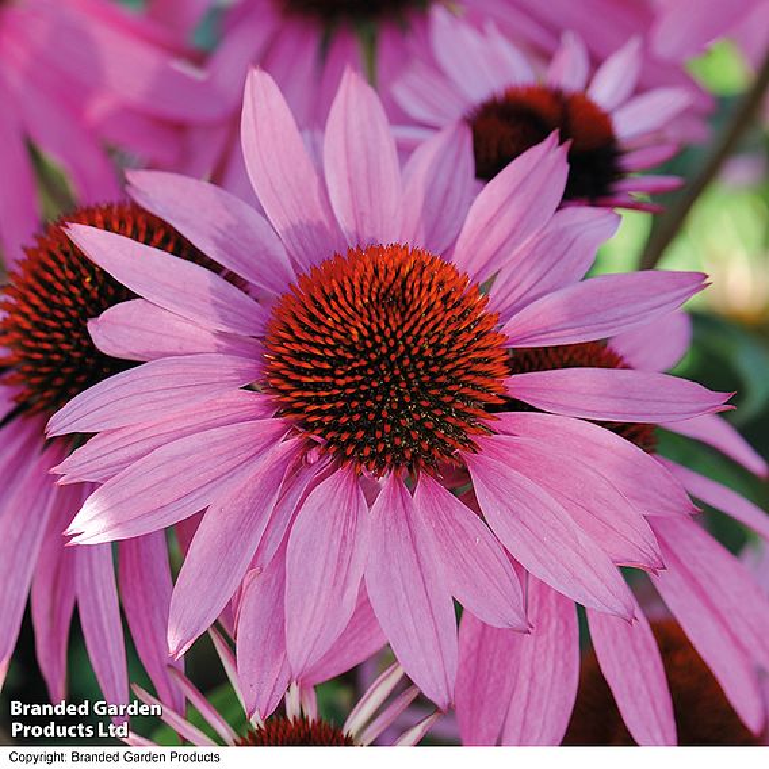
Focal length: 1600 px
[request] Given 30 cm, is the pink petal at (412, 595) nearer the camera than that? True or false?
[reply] true
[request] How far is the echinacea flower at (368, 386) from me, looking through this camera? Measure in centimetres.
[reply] Somewhere near 24.3 cm.
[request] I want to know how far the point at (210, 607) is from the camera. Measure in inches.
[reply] 9.1 in or so.
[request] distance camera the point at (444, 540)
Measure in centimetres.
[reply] Estimated at 23.8 cm.
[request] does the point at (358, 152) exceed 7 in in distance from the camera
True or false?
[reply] true
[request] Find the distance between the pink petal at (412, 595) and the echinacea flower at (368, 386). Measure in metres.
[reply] Looks like 0.033 m.
